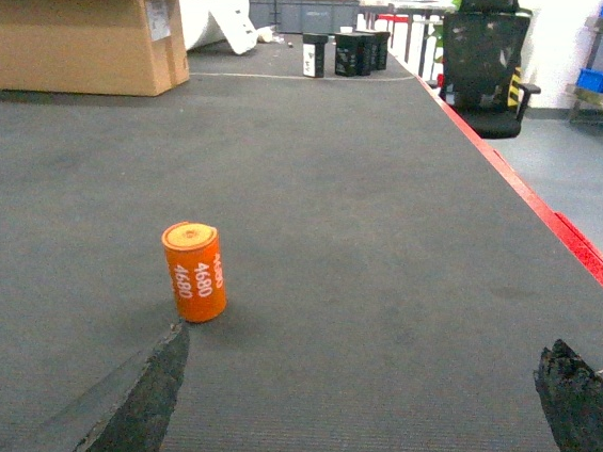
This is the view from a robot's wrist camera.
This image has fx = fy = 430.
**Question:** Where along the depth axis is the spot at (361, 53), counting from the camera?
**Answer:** 148.9 cm

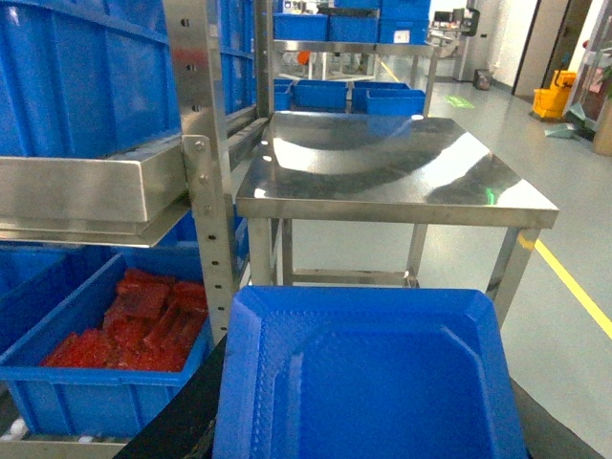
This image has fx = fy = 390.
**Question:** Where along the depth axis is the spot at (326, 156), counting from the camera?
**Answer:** 85.6 cm

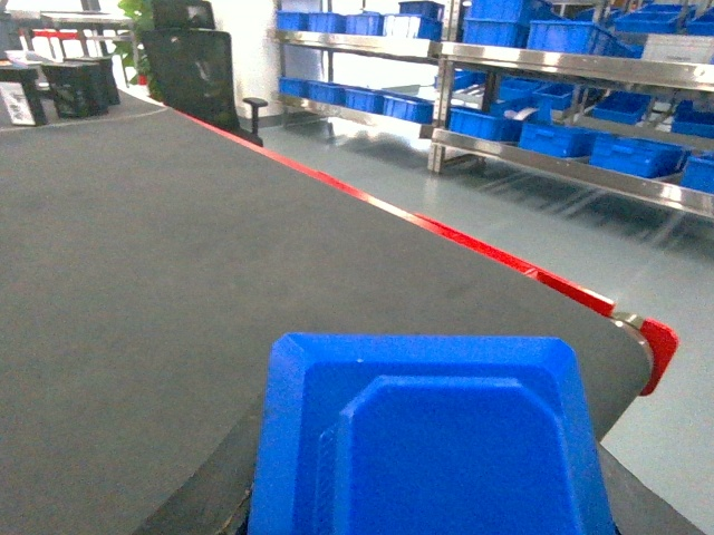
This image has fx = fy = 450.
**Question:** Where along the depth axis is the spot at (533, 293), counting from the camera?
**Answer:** 53.8 cm

